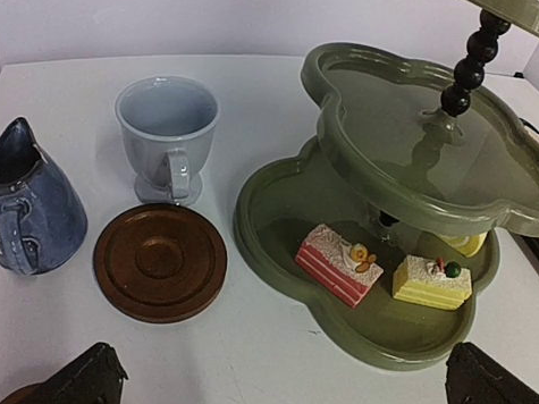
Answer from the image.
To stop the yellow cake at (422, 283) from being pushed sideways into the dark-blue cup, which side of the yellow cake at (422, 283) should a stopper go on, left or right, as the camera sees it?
left
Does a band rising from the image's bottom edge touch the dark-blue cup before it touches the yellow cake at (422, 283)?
no
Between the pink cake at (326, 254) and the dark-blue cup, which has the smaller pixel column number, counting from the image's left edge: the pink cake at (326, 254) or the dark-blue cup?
the dark-blue cup
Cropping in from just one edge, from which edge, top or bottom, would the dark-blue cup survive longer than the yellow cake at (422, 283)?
bottom
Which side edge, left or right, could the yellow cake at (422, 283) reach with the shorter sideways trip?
right
